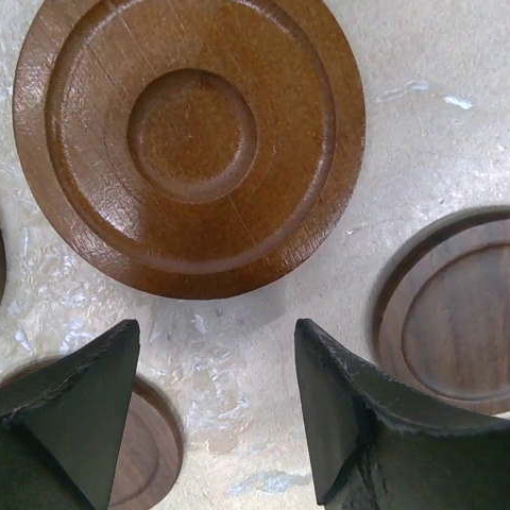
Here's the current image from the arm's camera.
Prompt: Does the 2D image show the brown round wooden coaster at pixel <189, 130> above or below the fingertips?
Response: above

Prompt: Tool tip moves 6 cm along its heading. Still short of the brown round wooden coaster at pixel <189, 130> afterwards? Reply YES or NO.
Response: NO

